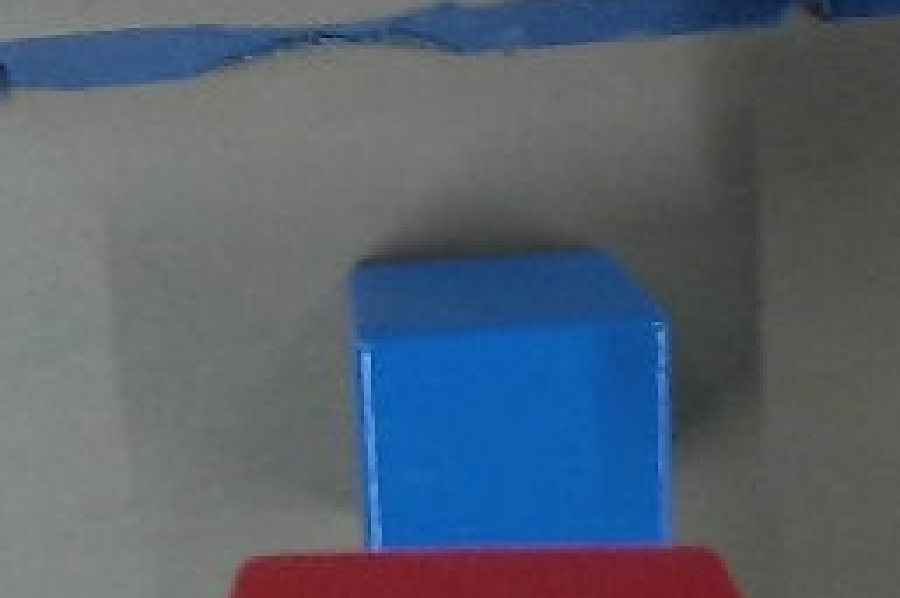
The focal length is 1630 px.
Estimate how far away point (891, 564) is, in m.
0.318
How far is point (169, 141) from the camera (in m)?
0.294
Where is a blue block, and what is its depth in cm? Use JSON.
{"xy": [516, 368], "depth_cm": 25.2}
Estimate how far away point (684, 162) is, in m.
0.299
